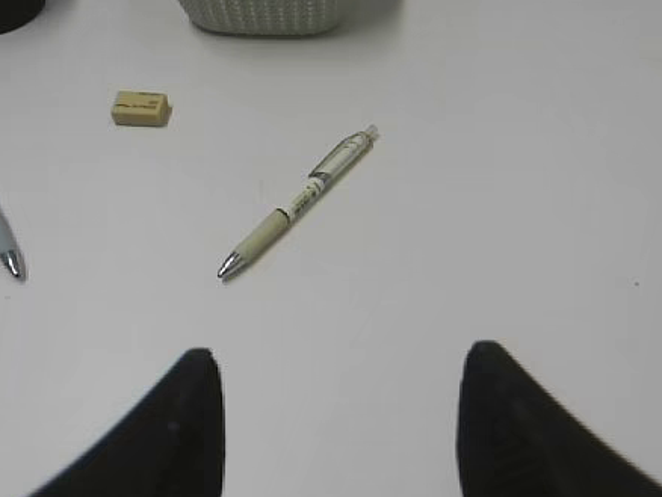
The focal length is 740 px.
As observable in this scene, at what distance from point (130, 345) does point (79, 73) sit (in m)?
0.23

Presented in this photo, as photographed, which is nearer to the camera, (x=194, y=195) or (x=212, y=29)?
(x=194, y=195)

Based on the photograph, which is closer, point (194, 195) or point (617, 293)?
point (617, 293)

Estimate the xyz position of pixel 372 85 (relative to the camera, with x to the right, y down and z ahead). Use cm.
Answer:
(2.8, -11.1, 50.6)

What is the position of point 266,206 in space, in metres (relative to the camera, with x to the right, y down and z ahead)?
(-0.038, -0.025, 0.442)

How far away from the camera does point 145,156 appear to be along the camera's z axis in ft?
1.54

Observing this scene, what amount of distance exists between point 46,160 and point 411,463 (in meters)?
0.29

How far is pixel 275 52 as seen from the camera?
53.0cm

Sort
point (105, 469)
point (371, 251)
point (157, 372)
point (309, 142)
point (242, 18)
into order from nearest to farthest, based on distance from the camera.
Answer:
point (105, 469) < point (157, 372) < point (371, 251) < point (309, 142) < point (242, 18)

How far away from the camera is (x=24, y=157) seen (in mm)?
470

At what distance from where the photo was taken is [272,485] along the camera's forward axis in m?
0.34

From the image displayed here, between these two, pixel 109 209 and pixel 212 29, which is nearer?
pixel 109 209

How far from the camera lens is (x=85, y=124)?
1.603 ft

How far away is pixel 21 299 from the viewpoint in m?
0.40

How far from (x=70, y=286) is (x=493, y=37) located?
336mm

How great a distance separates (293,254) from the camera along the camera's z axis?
41.9 cm

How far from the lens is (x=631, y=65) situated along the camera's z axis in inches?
20.17

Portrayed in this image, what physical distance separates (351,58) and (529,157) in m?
0.15

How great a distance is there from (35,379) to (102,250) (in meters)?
0.08

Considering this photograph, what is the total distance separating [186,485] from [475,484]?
4.2 centimetres

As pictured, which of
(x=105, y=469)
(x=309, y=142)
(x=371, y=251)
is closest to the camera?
(x=105, y=469)

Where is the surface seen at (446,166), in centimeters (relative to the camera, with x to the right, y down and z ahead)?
(7.2, -5.1, 45.8)

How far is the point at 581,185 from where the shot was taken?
17.56 inches
